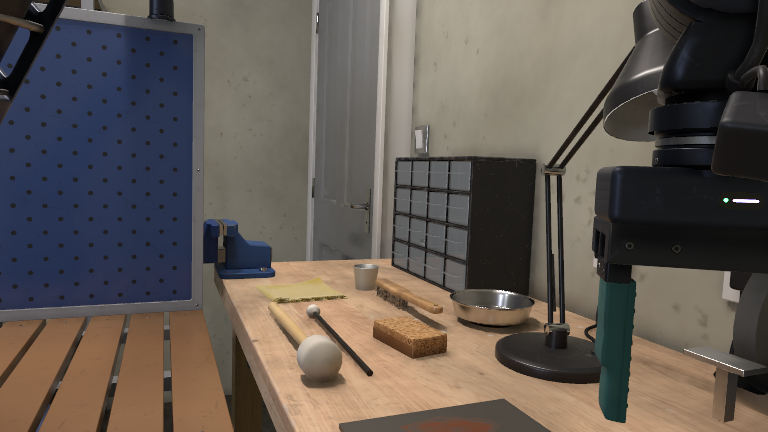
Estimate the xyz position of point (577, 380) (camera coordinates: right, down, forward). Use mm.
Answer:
(248, 211, 688)

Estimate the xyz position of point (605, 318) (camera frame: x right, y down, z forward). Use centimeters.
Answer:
(11.4, 5.3, 27.6)

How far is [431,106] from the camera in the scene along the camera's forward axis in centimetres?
161.6

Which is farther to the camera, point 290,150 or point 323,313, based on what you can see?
point 290,150

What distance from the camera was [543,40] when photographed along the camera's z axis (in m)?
1.139

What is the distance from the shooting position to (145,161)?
1.054 m

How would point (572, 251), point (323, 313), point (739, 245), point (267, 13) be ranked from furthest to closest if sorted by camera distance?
point (267, 13)
point (572, 251)
point (323, 313)
point (739, 245)

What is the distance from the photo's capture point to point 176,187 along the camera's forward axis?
3.544 ft

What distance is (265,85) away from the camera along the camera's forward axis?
2599mm

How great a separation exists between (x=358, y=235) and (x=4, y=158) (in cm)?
112.5

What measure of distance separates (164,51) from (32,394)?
25.92 inches

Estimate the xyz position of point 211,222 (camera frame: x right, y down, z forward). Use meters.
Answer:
(-0.410, 0.015, 1.273)

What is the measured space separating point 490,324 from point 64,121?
857mm

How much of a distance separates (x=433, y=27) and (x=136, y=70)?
2.930 feet

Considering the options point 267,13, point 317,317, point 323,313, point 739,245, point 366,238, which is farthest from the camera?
point 267,13

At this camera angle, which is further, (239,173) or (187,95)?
(239,173)

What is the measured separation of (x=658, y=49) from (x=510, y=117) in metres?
0.753

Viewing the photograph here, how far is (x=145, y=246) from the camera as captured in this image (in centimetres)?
106.9

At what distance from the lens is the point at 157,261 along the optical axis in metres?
1.080

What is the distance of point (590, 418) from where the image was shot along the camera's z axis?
591 millimetres

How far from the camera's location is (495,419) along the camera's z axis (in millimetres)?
567

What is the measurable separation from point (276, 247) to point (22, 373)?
6.359ft
